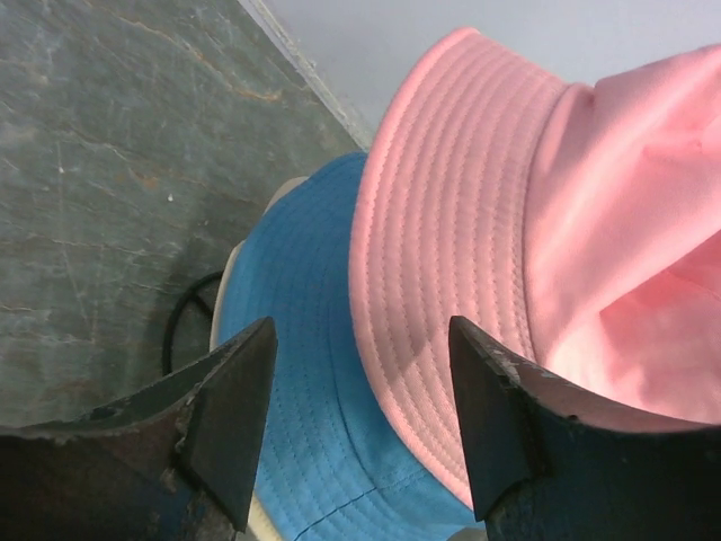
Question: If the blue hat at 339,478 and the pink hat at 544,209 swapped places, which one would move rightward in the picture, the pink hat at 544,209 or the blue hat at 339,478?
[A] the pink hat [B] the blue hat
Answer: [B]

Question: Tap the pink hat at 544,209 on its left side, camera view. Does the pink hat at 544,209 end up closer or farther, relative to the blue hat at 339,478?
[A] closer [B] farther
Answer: [B]

